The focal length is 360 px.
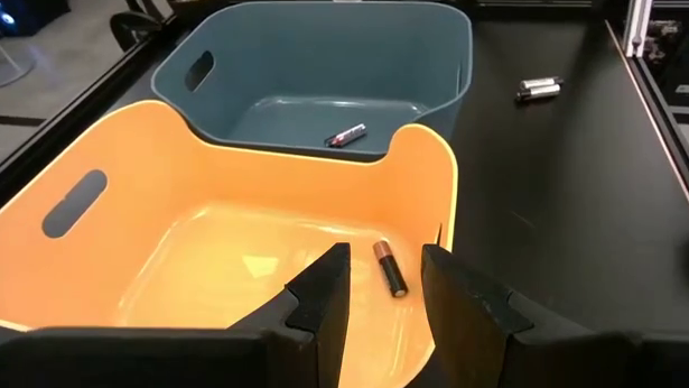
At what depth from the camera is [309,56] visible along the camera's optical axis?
1.615ft

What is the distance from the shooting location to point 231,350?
0.035 metres

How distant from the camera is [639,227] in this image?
336mm

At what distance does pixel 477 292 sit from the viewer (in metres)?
0.072

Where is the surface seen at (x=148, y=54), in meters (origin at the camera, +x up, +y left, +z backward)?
(0.257, 0.361, -0.675)

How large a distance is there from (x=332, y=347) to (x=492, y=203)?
331mm

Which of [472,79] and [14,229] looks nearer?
[14,229]

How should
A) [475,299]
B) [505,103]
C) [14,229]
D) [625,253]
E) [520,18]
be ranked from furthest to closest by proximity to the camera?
[520,18] → [505,103] → [625,253] → [14,229] → [475,299]

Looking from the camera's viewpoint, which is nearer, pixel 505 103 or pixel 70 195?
pixel 70 195

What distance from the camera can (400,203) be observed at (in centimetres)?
30.0

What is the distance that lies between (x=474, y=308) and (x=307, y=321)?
32mm

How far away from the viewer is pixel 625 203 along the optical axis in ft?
1.169

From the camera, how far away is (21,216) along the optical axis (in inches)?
10.12

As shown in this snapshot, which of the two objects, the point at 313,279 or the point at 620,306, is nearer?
the point at 313,279

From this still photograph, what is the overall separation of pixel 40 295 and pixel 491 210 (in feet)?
1.253

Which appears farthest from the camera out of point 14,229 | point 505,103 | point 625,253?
point 505,103

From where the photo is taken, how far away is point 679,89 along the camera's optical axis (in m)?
0.719

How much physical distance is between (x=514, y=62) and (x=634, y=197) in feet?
0.956

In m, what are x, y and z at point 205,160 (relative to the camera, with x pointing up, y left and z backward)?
(0.031, 0.132, -0.348)

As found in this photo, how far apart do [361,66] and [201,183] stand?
25.7cm

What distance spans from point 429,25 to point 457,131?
0.130m

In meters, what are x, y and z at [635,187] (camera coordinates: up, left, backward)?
(0.006, -0.306, -0.370)

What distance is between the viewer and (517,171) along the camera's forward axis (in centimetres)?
39.8
